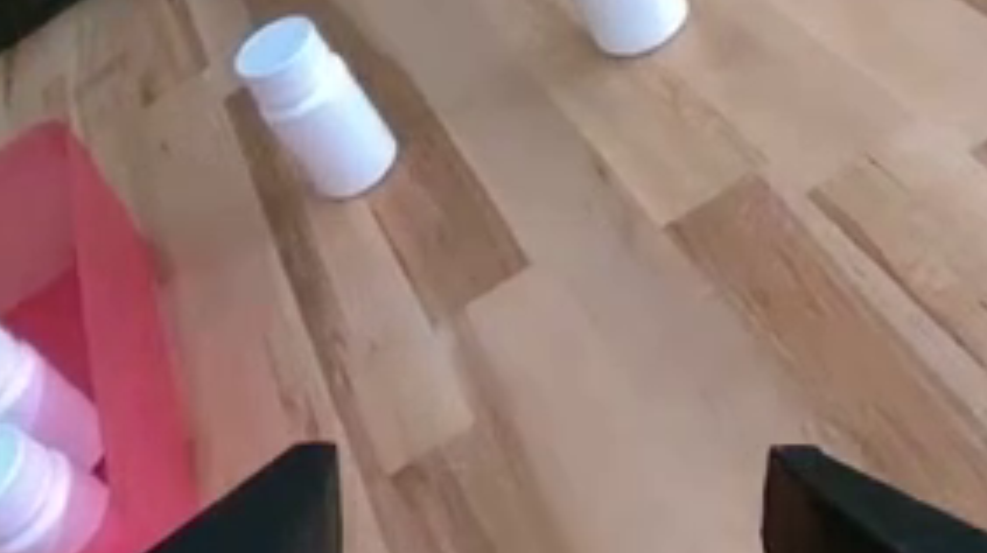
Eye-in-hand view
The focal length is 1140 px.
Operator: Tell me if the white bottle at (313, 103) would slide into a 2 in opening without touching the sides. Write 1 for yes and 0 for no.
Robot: 1
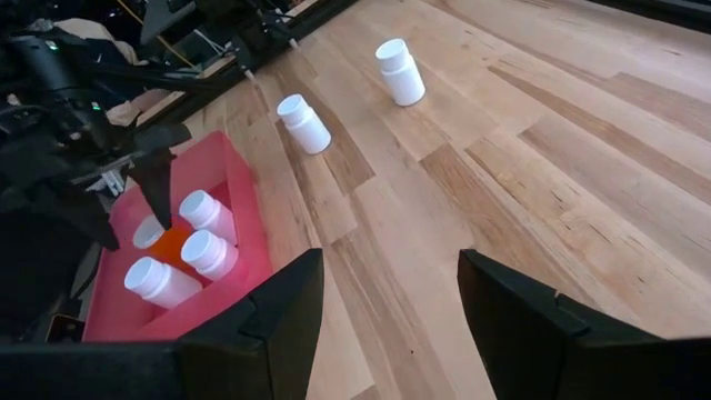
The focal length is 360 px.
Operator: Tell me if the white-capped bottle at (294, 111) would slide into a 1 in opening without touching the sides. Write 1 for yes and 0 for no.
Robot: 0
